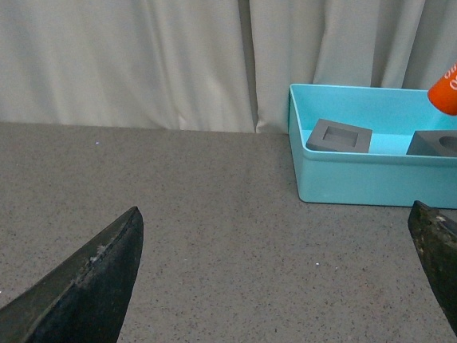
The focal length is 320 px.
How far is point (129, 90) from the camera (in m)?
0.62
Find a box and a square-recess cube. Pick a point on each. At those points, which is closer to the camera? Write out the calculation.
Box: pixel (383, 175), depth ≈ 44.6 cm
Square-recess cube: pixel (332, 136), depth ≈ 52.3 cm
Depths: 44.6 < 52.3
Closer: box
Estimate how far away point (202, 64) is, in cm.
60.2
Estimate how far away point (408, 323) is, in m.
0.34
